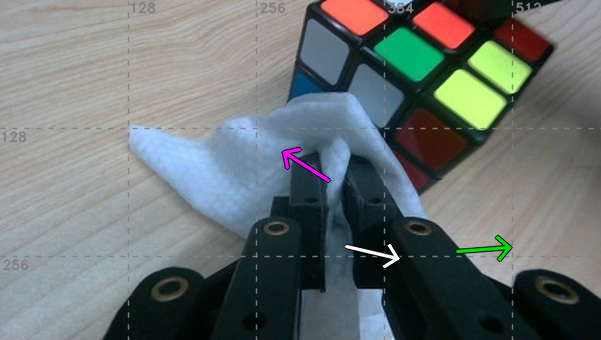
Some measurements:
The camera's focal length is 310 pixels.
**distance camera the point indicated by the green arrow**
About 12.2 cm.

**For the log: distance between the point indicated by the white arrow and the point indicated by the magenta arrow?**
About 4.9 cm.

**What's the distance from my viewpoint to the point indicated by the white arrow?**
About 6.5 cm.

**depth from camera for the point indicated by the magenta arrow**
About 9.8 cm.

